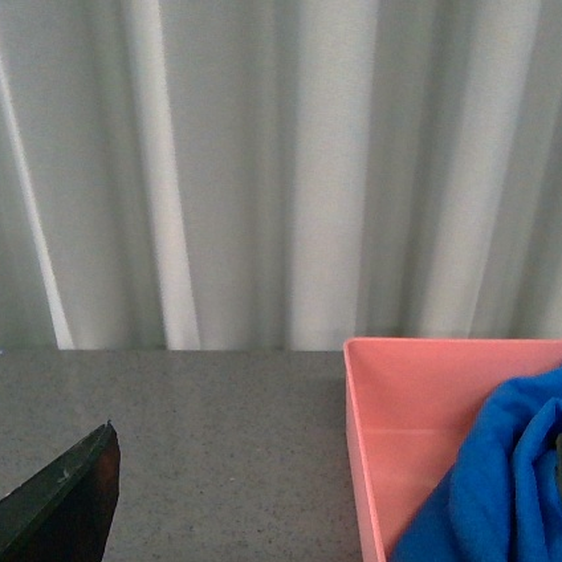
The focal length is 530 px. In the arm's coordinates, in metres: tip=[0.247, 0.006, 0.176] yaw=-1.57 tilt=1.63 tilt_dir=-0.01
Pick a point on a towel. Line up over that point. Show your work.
Towel: at (497, 497)
Going straight down, the gripper lands: below the image
Gap right in the image ~ 0.144 m
Gap up in the image ~ 0.207 m
Image right, in the arm's axes = (cos(yaw), sin(yaw)) = (cos(-1.57), sin(-1.57)) = (0.001, -1.000)
Image up, in the arm's axes = (-sin(yaw), cos(yaw)) = (1.000, 0.001)
Move = gap right * image right + gap up * image up = 0.144 * (0.001, -1.000) + 0.207 * (1.000, 0.001) = (0.207, -0.144) m
Goal = tip + move = (0.247, 0.006) + (0.207, -0.144) = (0.454, -0.138) m
Distance to move = sqrt(0.207**2 + (-0.144)**2) = 0.252 m
Already lined up (within 0.02 m)? 0.252 >= 0.02, so no
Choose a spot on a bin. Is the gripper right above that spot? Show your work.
Bin: at (385, 439)
Going straight down, the gripper lands: below the image
Gap right in the image ~ 0.086 m
Gap up in the image ~ 0.337 m
Image right, in the arm's axes = (cos(yaw), sin(yaw)) = (cos(-1.57), sin(-1.57)) = (0.001, -1.000)
Image up, in the arm's axes = (-sin(yaw), cos(yaw)) = (1.000, 0.001)
Move = gap right * image right + gap up * image up = 0.086 * (0.001, -1.000) + 0.337 * (1.000, 0.001) = (0.337, -0.086) m
Goal = tip + move = (0.247, 0.006) + (0.337, -0.086) = (0.584, -0.080) m
Distance to move = sqrt(0.337**2 + (-0.086)**2) = 0.348 m
Lined up (within 0.02 m)? 0.348 >= 0.02, so no
